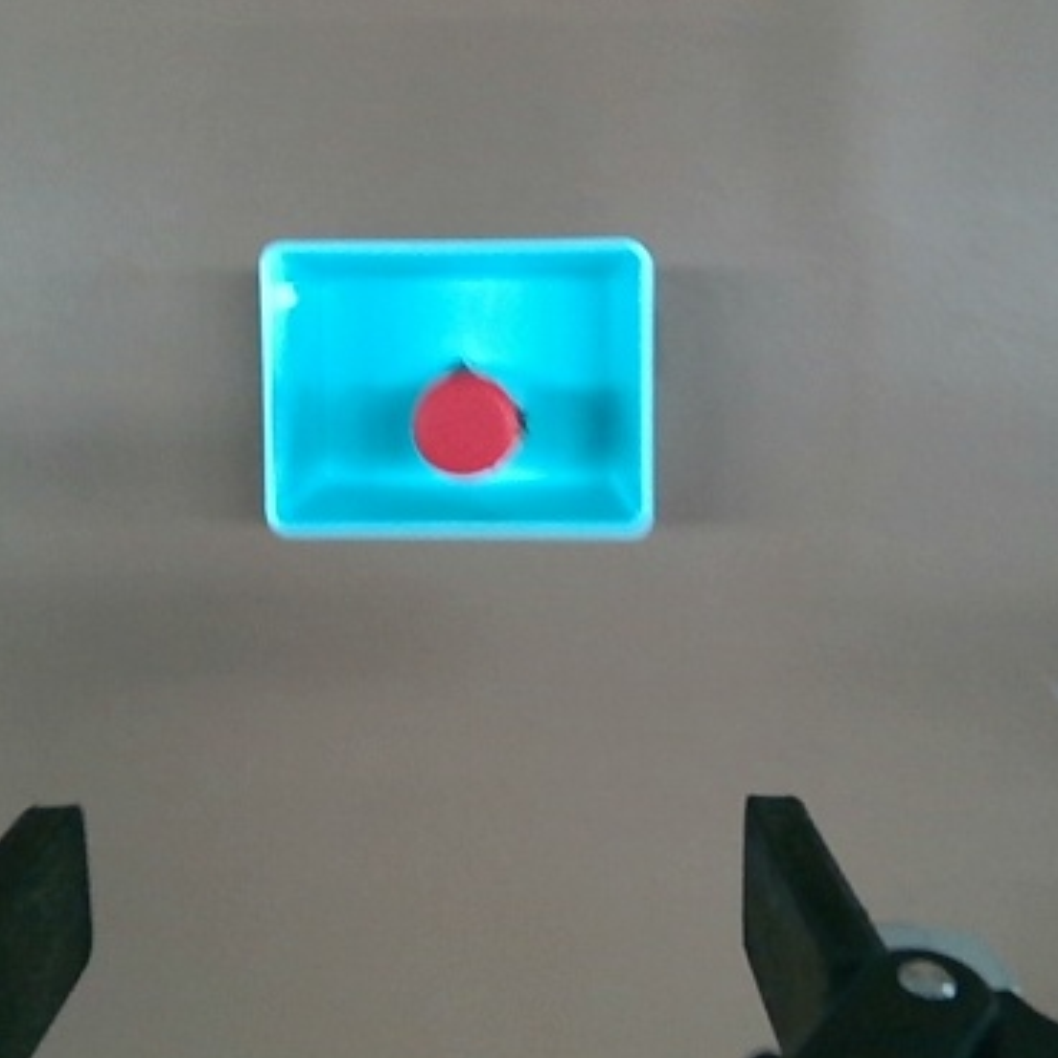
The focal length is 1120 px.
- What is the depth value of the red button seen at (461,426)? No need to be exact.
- about 40 cm
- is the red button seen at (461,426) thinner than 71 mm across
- yes
